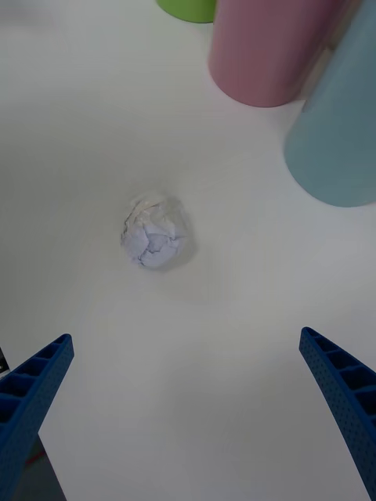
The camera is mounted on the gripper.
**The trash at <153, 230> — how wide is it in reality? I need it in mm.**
roughly 62 millimetres

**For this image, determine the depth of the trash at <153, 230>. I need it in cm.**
roughly 29.0 centimetres

